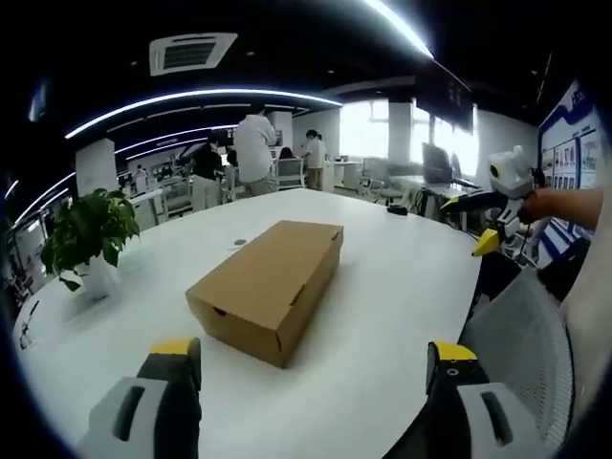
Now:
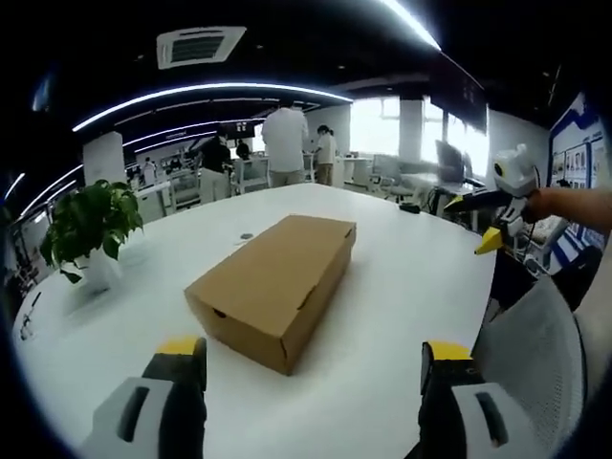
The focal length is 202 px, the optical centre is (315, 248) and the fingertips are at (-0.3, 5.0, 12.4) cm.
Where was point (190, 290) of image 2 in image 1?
[190, 292]
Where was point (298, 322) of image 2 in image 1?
[291, 318]
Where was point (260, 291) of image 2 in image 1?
[256, 290]
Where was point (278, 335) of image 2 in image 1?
[273, 328]
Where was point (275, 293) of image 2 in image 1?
[270, 292]
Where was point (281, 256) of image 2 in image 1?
[274, 259]
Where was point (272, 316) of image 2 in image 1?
[268, 312]
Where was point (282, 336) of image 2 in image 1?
[277, 329]
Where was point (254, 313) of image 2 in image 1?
[251, 309]
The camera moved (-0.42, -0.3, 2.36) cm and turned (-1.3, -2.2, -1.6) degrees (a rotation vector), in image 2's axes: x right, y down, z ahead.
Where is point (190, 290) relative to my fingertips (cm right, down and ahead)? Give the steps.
In image 1: (190, 292)
Lens distortion: too large to triangulate
Depth by eye ≈ 21.8 cm
Right of the camera ≈ -15.9 cm
Down from the camera ≈ 5.2 cm
From the fingertips = (right, down, depth) - fingertips = (-15.9, 5.2, 21.8) - (-0.3, 5.0, 12.4) = (-15.6, 0.2, 9.4) cm
If I closed now, would that point be between the fingertips? no
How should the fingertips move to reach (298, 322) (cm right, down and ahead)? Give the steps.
In image 1: (291, 318)
Lens distortion: small
With the camera's turn undone = (291, 318) rotated by (1.3, 2.2, 1.6) degrees = (297, 312)
Disparity in y = 312 - 322 = -10 px
Pixels from centre = 312 - 248 = 64 px
Depth = (focal length * move down - pixels from centre * move ahead) / disparity = (202 * (-0.3) - 64 * 2.36) / (-10) = (-60.6 - 151.04) / (-10) = -211.64 / (-10) = 21.2 cm
Right of the camera ≈ -1.9 cm
Down from the camera ≈ 8.1 cm
From the fingertips = (right, down, depth) - fingertips = (-1.9, 8.1, 21.2) - (-0.3, 5.0, 12.4) = (-1.6, 3.1, 8.8) cm
If I closed now, would that point be between the fingertips? no
